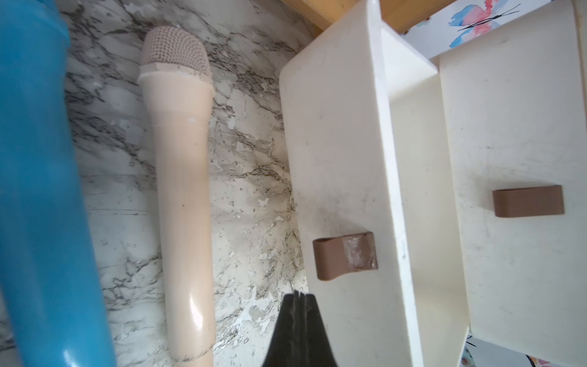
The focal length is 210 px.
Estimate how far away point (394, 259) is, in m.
0.110
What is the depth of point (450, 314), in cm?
21.9
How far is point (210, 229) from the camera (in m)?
0.158
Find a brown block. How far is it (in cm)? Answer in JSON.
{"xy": [530, 202], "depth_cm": 17.1}
